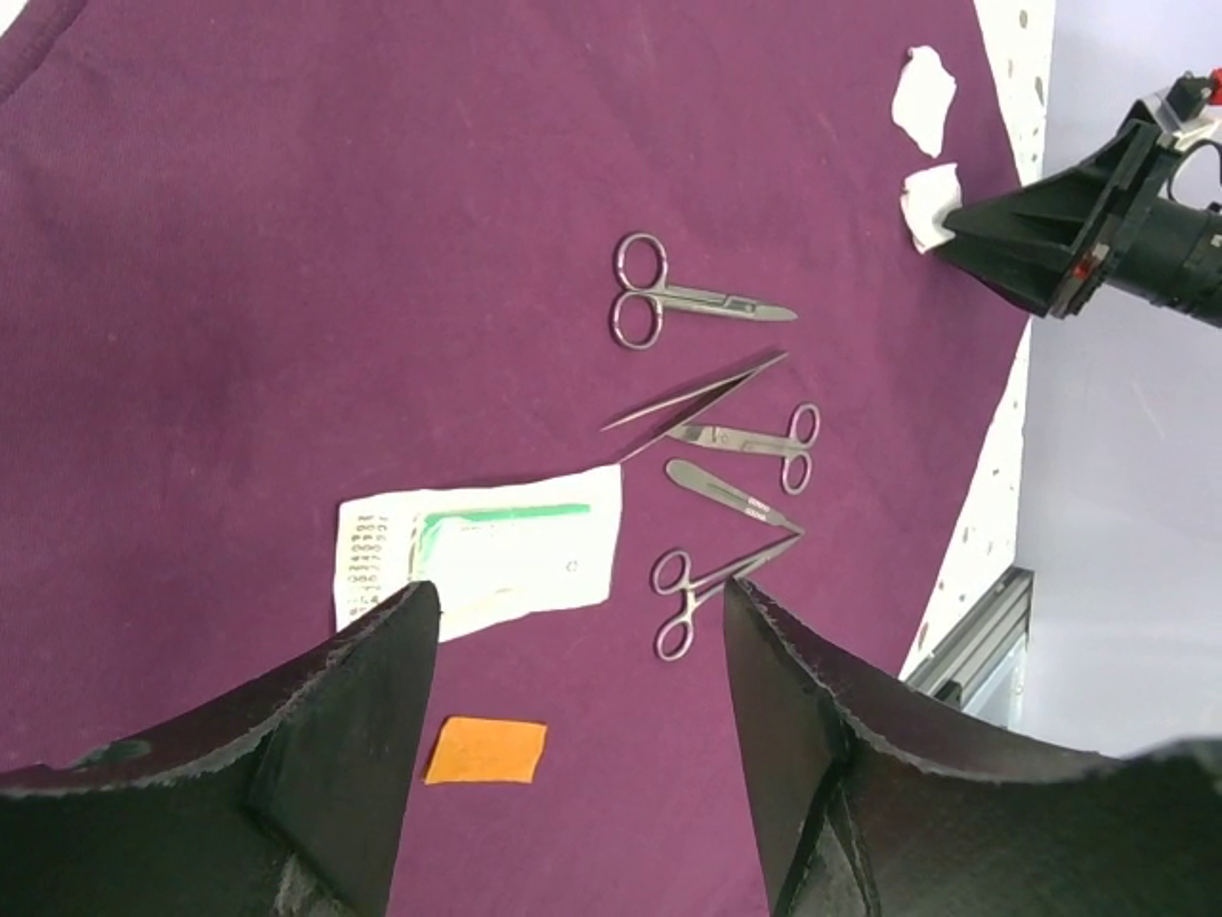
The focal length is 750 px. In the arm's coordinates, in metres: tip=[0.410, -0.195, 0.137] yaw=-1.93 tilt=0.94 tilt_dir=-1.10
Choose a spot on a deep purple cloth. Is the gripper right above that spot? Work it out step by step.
Deep purple cloth: at (308, 234)
Where the gripper would land: (331, 485)
Offset right in the image ≈ -0.003 m
Offset up in the image ≈ 0.076 m
Image right, in the arm's axes = (cos(yaw), sin(yaw)) = (cos(-1.93), sin(-1.93)) = (-0.352, -0.936)
Image up, in the arm's axes = (-sin(yaw), cos(yaw)) = (0.936, -0.352)
Move = offset right × image right + offset up × image up = -0.003 × (-0.352, -0.936) + 0.076 × (0.936, -0.352) = (0.072, -0.024) m
Goal = tip + move = (0.410, -0.195) + (0.072, -0.024) = (0.482, -0.219) m
Distance to move = √(0.072² + (-0.024)²) = 0.076 m
Lined up (within 0.02 m)? 0.076 ≥ 0.02, so no
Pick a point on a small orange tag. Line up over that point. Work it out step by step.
Small orange tag: at (478, 749)
Where the gripper would land: (331, 485)
Offset right in the image ≈ 0.052 m
Offset up in the image ≈ -0.117 m
Image right, in the arm's axes = (cos(yaw), sin(yaw)) = (cos(-1.93), sin(-1.93)) = (-0.352, -0.936)
Image up, in the arm's axes = (-sin(yaw), cos(yaw)) = (0.936, -0.352)
Move = offset right × image right + offset up × image up = 0.052 × (-0.352, -0.936) + (-0.117) × (0.936, -0.352) = (-0.128, -0.007) m
Goal = tip + move = (0.410, -0.195) + (-0.128, -0.007) = (0.282, -0.202) m
Distance to move = √((-0.128)² + (-0.007)²) = 0.128 m
Lined up already (within 0.02 m)? 0.128 ≥ 0.02, so no
